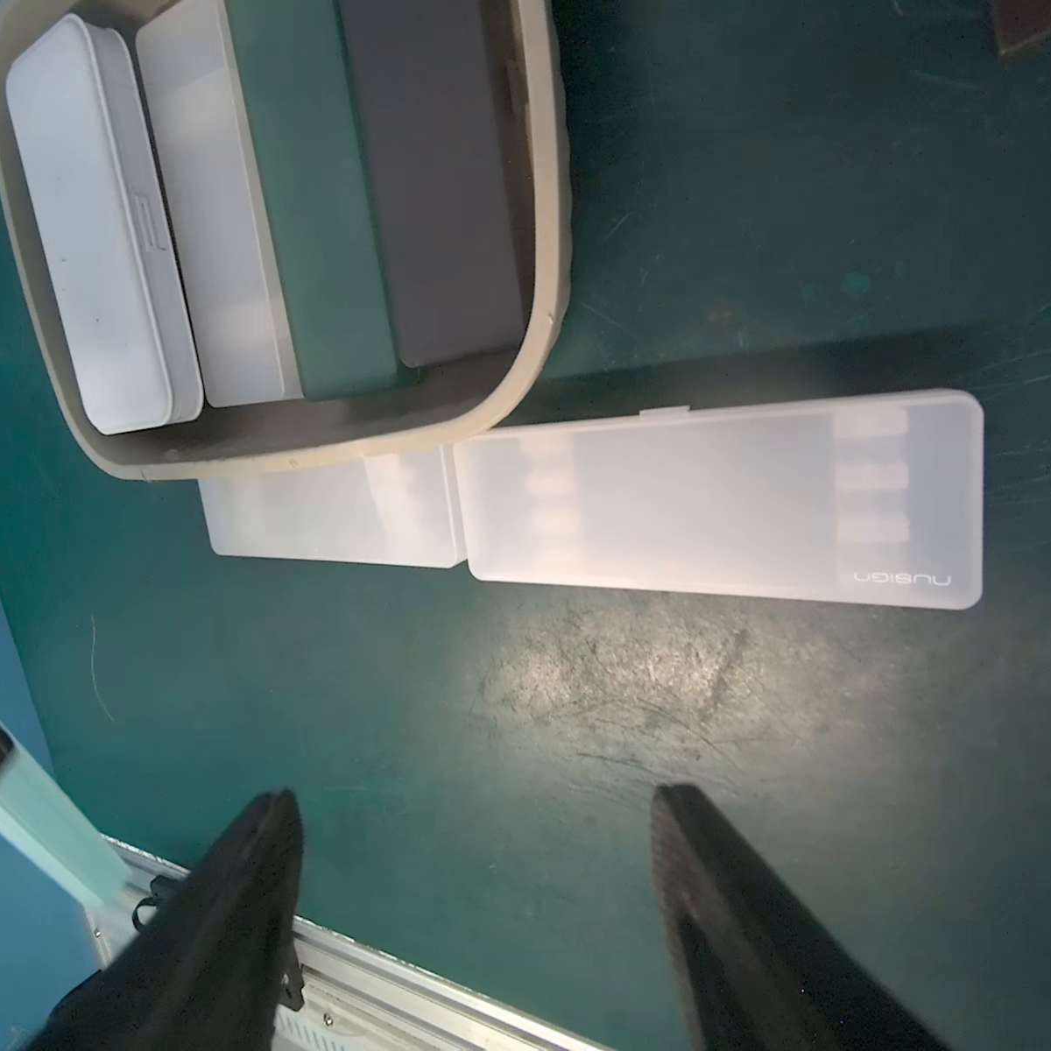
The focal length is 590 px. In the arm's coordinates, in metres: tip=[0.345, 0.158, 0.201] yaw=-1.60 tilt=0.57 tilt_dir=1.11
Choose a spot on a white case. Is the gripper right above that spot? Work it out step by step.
White case: at (73, 96)
Spot straight below the gripper: (684, 558)
Offset right in the picture ≈ -0.312 m
Offset up in the picture ≈ 0.194 m
Picture right, in the arm's axes = (cos(yaw), sin(yaw)) = (cos(-1.60), sin(-1.60)) = (-0.029, -1.000)
Picture up, in the arm's axes = (-sin(yaw), cos(yaw)) = (1.000, -0.029)
Move = offset right · picture right + offset up · picture up = -0.312 · (-0.029, -1.000) + 0.194 · (1.000, -0.029) = (0.203, 0.306) m
New position = tip + move = (0.345, 0.158) + (0.203, 0.306) = (0.548, 0.464) m
Distance to move = √(0.203² + 0.306²) = 0.367 m
Lined up (within 0.02 m)? 0.367 ≥ 0.02, so no
